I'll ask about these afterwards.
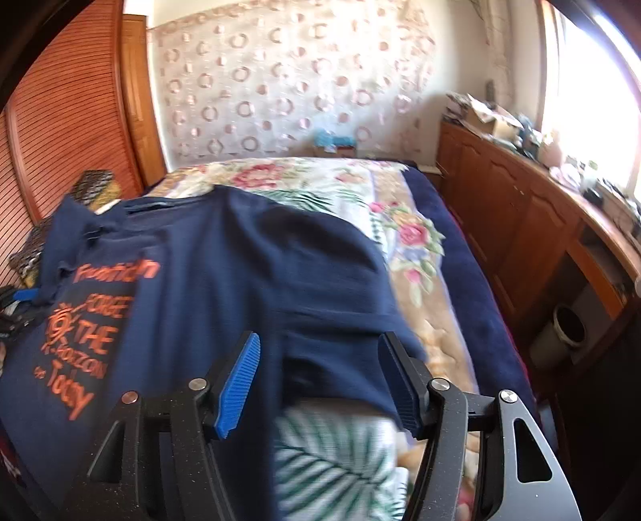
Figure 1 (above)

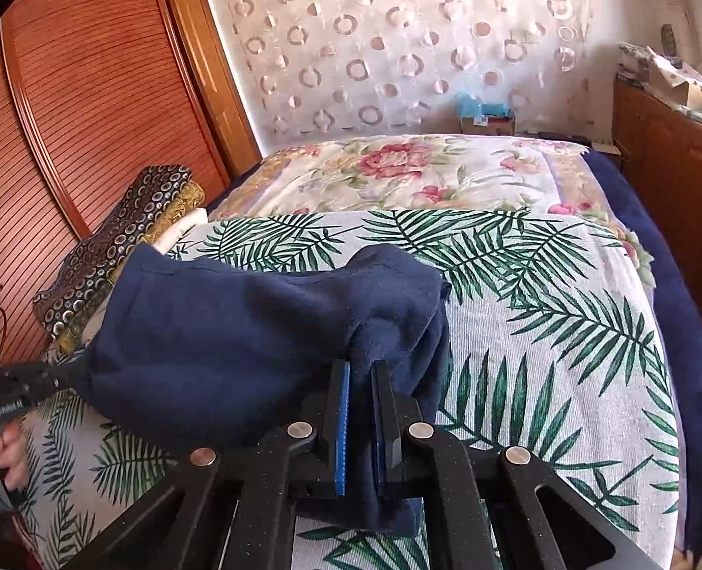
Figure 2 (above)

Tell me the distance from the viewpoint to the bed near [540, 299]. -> About 0.6 feet.
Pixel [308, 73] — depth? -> About 5.0 feet.
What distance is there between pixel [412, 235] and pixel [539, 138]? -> About 5.5 feet.
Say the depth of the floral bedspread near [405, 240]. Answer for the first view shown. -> About 2.3 feet.
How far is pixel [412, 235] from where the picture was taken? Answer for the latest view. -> About 0.9 feet.
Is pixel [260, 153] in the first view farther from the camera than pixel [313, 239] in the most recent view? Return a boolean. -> True
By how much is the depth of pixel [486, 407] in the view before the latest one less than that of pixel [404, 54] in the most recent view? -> 4.2 feet.
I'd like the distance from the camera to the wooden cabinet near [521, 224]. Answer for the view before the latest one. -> About 2.8 feet.
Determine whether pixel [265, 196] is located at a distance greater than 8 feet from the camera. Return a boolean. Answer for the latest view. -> False
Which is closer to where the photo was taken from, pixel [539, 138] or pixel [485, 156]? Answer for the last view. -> Pixel [485, 156].
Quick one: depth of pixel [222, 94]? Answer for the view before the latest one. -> About 4.9 feet.
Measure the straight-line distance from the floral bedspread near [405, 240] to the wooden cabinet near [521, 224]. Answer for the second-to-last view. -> About 2.3 feet.
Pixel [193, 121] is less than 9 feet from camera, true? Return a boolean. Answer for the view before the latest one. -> True
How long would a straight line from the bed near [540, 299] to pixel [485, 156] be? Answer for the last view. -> About 3.2 feet.
